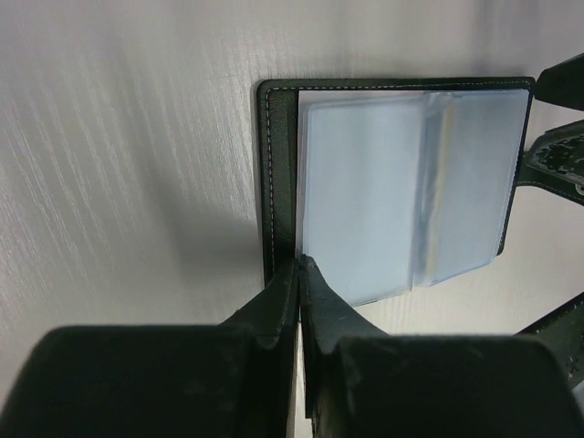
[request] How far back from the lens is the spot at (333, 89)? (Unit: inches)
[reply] Around 5 in.
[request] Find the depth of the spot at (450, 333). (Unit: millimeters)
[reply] Around 33 mm.
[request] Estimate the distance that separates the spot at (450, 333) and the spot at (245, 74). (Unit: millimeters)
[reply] Around 111 mm.
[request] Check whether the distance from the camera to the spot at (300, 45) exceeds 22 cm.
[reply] No.
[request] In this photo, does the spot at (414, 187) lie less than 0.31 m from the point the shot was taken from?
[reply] Yes.
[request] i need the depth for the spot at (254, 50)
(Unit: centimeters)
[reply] Around 12 cm.
